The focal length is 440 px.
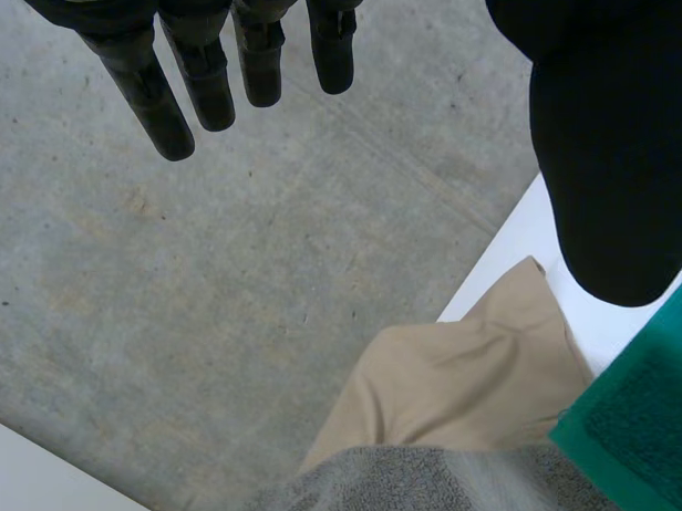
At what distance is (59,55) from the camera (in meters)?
0.53

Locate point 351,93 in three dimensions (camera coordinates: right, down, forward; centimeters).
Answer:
(1.4, -21.4, 57.1)

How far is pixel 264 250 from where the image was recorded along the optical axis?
0.57m

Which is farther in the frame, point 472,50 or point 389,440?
point 472,50

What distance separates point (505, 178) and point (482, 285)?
16.7 centimetres

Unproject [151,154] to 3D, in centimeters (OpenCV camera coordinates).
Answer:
(-23.9, -12.8, 54.9)

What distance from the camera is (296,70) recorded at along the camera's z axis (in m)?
0.56

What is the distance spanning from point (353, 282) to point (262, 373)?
171 mm

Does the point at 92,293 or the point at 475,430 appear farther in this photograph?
the point at 92,293

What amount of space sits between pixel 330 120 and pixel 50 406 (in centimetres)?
51.4

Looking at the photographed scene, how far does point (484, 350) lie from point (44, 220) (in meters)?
0.53

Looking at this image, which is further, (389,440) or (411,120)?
(411,120)

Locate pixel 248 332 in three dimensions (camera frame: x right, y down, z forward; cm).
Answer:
(-12.2, 10.1, 57.4)

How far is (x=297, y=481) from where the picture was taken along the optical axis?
0.35 m

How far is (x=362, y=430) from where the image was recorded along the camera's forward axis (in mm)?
358

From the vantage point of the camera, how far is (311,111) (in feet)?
1.86

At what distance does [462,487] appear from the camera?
23.4 cm

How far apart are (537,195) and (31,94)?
0.64 metres

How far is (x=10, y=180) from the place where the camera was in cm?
53.3

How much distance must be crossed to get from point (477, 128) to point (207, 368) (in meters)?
0.49

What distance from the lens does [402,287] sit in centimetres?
59.3
